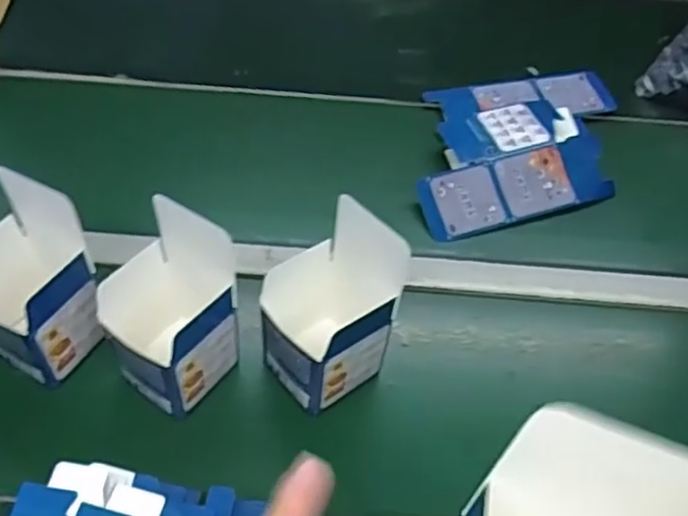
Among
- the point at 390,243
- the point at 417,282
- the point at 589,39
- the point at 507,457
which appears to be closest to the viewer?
the point at 507,457

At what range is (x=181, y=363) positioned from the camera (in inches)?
21.42

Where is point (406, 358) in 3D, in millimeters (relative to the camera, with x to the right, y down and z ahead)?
(62, 101, 670)

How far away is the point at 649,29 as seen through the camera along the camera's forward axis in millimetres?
939

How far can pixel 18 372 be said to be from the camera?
0.62 metres

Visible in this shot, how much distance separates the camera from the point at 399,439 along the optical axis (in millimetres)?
686

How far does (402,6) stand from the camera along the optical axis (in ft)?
3.08

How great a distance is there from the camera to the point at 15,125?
865mm

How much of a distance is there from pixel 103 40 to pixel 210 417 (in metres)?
0.55

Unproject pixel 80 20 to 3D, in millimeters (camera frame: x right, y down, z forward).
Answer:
(-365, -329, 908)

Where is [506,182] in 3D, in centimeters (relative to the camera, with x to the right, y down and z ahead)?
(18.4, -8.6, 76.5)

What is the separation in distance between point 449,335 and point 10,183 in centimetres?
42.9

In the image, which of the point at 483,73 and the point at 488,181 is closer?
the point at 488,181

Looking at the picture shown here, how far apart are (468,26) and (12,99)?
0.62 meters

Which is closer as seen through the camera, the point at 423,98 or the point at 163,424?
the point at 163,424

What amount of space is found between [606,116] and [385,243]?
19.07 inches

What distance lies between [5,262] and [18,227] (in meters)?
0.03

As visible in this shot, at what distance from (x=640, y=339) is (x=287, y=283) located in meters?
0.36

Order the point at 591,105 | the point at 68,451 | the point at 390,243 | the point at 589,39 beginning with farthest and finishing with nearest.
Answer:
1. the point at 589,39
2. the point at 591,105
3. the point at 68,451
4. the point at 390,243

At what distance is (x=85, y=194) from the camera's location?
91.6cm

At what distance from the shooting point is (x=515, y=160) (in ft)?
2.53

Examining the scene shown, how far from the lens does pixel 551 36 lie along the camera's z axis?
0.93m

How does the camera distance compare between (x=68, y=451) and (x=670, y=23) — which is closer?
(x=68, y=451)
